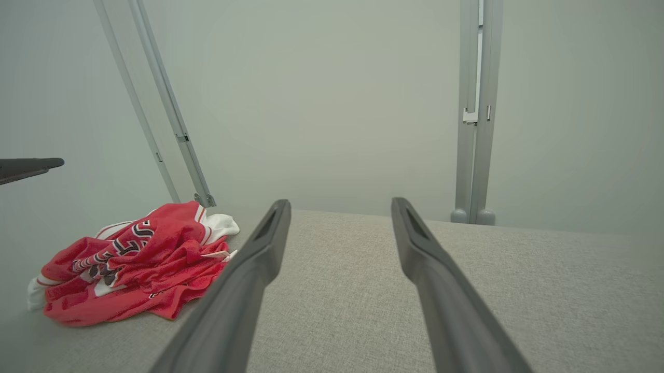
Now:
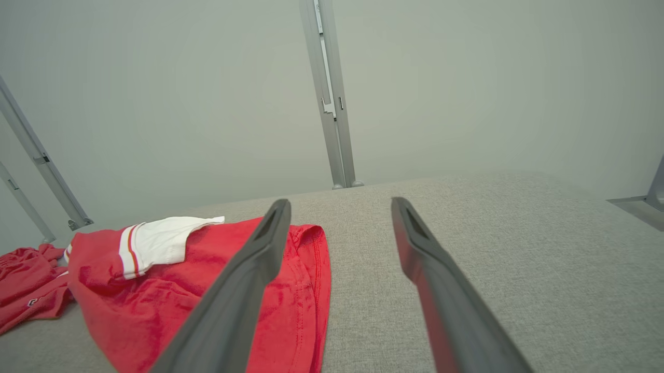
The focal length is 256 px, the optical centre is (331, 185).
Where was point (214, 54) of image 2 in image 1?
[347, 50]
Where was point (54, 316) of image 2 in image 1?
[170, 317]
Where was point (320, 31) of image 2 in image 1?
[480, 23]
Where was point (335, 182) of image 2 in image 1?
[457, 206]
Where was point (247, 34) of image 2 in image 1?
[388, 28]
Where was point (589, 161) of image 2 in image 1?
out of view
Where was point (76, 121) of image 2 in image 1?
[213, 108]
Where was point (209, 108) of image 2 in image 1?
[332, 106]
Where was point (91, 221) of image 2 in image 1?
[211, 198]
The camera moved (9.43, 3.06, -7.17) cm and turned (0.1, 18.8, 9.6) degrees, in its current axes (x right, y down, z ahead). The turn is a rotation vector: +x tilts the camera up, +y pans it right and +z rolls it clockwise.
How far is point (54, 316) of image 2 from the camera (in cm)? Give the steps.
Match in image 1: (170, 317)
Lens distortion: too large to triangulate
Depth by eye ≈ 29.2 cm
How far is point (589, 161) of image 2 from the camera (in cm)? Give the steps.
Match in image 1: out of view, so can't triangulate
Depth by eye ≈ 73.8 cm
